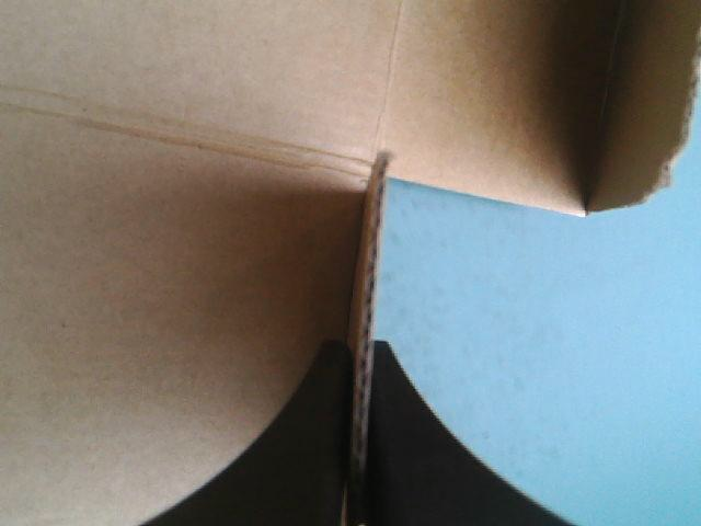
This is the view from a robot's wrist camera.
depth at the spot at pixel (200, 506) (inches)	2.4
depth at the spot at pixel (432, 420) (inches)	3.4
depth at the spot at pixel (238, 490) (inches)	2.6
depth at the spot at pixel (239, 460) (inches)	2.9
